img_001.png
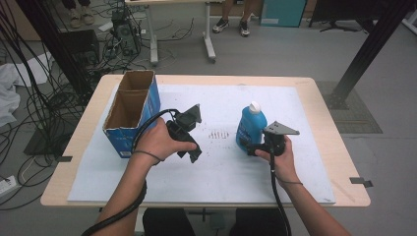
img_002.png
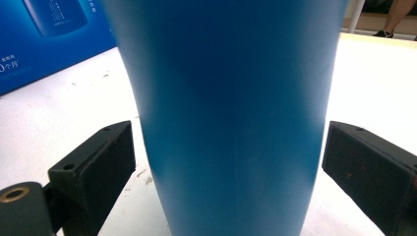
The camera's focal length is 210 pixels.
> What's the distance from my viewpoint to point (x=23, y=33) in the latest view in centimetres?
27.0
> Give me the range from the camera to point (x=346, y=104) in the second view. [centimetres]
19.8
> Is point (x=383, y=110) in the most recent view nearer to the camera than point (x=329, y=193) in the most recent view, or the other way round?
point (x=329, y=193) in the most recent view
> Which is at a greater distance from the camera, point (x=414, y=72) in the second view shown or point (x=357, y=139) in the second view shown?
point (x=414, y=72) in the second view shown
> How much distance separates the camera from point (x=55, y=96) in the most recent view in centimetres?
26.1
